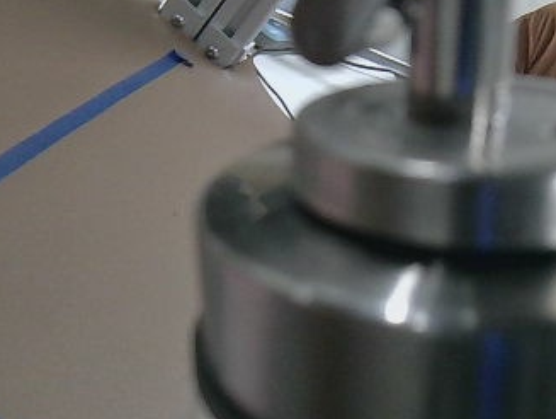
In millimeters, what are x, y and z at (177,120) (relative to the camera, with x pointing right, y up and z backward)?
(-64, 57, -522)

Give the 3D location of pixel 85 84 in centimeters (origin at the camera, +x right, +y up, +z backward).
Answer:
(-11.2, 7.2, -48.3)

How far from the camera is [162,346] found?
36.6cm

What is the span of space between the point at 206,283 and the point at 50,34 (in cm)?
22.6

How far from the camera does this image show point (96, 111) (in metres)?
0.470

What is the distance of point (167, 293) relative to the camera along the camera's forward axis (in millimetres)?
395

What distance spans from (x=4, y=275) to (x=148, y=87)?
0.712 ft

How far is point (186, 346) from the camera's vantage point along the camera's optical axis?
37.6cm

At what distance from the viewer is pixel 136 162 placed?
1.506ft

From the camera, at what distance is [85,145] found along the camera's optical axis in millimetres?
441

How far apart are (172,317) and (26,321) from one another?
76 millimetres

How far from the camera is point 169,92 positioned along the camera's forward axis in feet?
1.772

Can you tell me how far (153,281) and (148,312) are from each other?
0.022m

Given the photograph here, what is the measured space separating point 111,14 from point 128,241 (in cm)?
21.9

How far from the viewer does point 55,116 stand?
0.442 metres

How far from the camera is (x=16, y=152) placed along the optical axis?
1.315 feet

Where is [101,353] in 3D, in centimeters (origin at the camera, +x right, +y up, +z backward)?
(-7.5, -6.2, -34.1)
